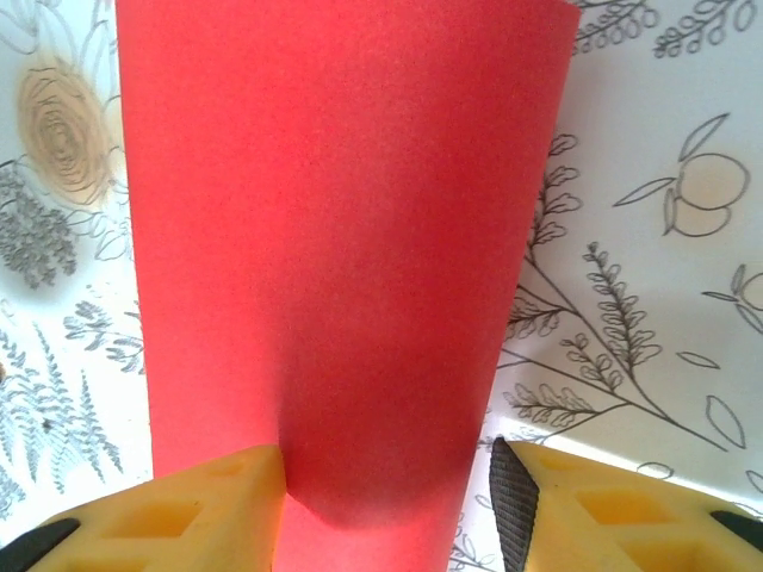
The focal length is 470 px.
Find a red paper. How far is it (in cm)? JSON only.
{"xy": [335, 157], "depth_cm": 6.3}
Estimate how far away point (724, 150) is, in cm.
7.1
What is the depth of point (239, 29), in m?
0.062
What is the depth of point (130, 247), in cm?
13.9
